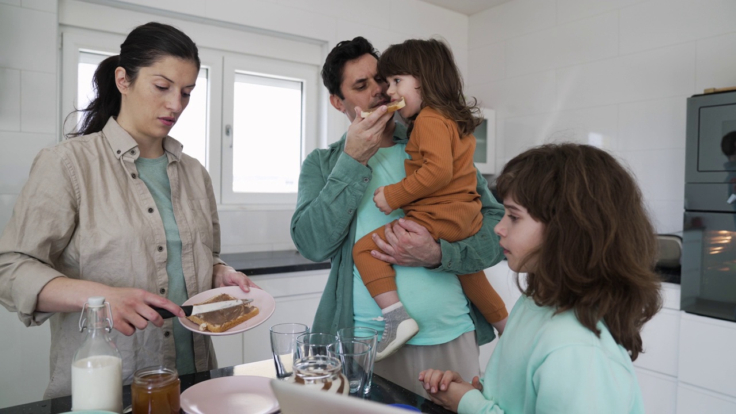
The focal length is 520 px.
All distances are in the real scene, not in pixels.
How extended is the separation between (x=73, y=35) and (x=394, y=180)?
1841mm

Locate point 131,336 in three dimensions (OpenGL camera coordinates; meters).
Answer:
(-0.55, -0.30, -1.20)

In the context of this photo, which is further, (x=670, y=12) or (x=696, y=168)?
(x=670, y=12)

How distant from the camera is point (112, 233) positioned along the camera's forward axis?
1.18 m

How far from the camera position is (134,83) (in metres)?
1.26

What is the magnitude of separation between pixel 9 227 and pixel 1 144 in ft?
4.48

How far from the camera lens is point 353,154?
4.60 ft

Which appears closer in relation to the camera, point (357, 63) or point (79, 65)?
point (357, 63)

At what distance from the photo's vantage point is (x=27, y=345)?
2127mm

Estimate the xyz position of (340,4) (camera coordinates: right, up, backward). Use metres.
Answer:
(-0.17, 1.22, -3.13)

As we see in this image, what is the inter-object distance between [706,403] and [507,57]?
240 cm

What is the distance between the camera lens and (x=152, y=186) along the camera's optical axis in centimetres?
131

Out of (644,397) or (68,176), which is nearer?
(68,176)

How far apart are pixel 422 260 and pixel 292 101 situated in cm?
205

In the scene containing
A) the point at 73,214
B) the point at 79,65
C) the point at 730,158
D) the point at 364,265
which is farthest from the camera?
the point at 79,65

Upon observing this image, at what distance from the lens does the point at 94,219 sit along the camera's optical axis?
117 centimetres

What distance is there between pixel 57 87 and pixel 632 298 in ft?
7.93

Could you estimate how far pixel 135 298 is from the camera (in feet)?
3.19

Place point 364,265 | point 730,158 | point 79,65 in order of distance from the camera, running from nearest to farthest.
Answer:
point 364,265 < point 730,158 < point 79,65

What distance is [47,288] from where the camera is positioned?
40.3 inches

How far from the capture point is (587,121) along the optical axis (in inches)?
121

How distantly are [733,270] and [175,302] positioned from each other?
2.01 m

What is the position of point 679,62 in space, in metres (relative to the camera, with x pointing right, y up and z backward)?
(1.61, 0.74, -2.66)
